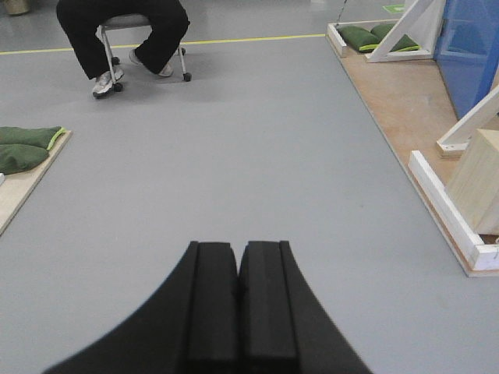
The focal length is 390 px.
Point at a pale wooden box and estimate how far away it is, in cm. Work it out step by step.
Position in the image: (472, 188)
Edge pixels: (472, 136), (472, 230)
Size in the image = 230 − 136 = 94 px
Physical size ≈ 28.7 cm
Depth = focal length × physical size / size in the image = 390 × 28.7 / 94 = 119.1 cm
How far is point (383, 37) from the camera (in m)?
2.747
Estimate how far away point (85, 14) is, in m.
2.153
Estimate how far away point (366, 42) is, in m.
2.670
